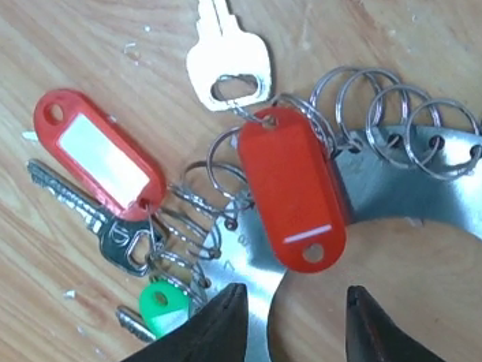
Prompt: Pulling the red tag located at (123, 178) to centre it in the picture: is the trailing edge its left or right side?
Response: left

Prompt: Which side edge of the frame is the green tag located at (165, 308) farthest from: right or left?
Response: right

